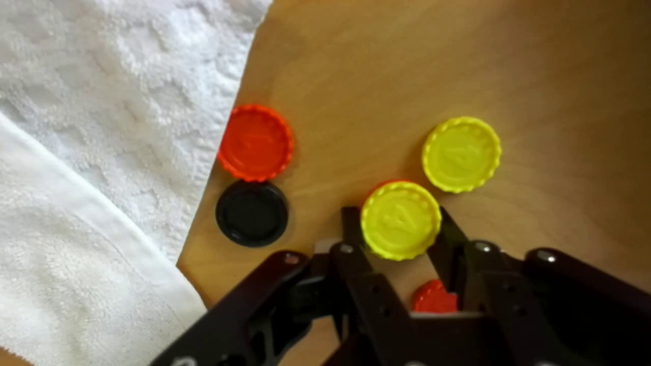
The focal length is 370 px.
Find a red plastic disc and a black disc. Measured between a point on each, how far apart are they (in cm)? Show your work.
Red plastic disc: at (256, 149), depth ≈ 15.2 cm
Black disc: at (252, 204), depth ≈ 16.1 cm
Offset across the image ≈ 2.3 cm
Depth offset = 16.1 − 15.2 = 0.9 cm
Straight-line distance = √(offset across the image² + depth offset²) = √(2.3² + 0.9²) = 2.5 cm
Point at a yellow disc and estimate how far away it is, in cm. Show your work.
Position in the image: (462, 150)
Edge pixels: (425, 172), (497, 136)
Size in pixels = √((497 − 425)² + (172 − 136)²) = 80 px
True size ≈ 3.2 cm
Distance from the camera = focal length × true size ÷ size in pixels = 370 × 3.2 ÷ 80 = 14.8 cm
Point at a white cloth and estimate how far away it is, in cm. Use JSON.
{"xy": [123, 67], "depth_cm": 12.0}
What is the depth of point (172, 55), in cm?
11.9
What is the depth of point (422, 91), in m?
0.147
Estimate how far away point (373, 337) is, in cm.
7.8
